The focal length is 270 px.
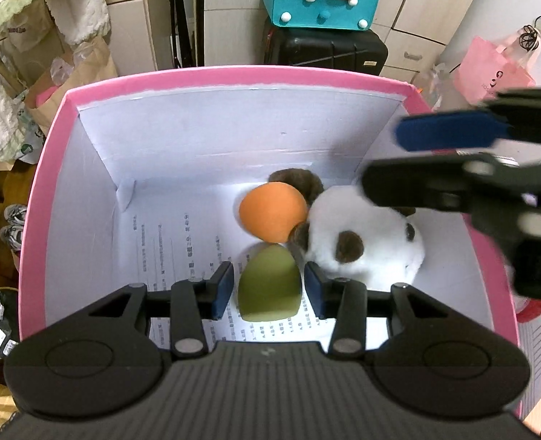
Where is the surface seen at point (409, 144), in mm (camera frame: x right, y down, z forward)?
(69, -36, 118)

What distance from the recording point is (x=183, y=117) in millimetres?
135

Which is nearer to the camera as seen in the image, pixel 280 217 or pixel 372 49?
pixel 280 217

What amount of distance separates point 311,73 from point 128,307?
0.440 ft

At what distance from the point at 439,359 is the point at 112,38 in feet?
3.609

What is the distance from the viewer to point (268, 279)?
0.151 m

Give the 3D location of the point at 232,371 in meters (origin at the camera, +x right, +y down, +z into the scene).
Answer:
(-0.008, 0.033, 0.051)

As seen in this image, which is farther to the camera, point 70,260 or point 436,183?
point 70,260

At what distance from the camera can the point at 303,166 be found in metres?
0.205

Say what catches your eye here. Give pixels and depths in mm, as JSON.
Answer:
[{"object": "green sponge", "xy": [268, 284], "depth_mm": 150}]

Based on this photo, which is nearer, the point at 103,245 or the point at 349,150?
the point at 103,245

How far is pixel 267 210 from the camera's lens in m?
0.164

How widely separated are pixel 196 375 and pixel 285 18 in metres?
0.714

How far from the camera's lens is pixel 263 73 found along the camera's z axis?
120 millimetres

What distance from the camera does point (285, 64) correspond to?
624mm

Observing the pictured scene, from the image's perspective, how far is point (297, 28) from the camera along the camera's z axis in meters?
0.569

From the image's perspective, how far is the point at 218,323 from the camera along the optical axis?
168mm

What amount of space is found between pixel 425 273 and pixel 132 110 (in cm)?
20.0
